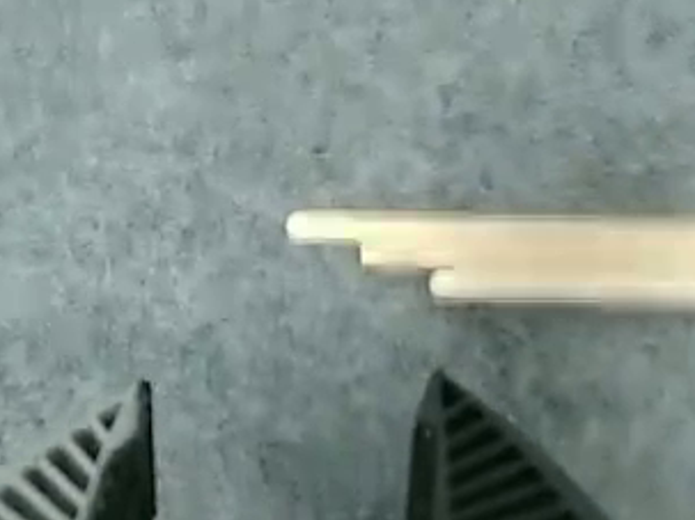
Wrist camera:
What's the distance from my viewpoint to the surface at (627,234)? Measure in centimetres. 19.5 centimetres
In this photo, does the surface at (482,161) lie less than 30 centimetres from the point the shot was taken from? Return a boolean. True
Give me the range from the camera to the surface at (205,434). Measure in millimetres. 181 millimetres
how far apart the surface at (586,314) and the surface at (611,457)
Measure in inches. 1.0 inches
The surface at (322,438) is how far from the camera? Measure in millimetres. 182 millimetres
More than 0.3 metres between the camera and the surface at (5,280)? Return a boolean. False
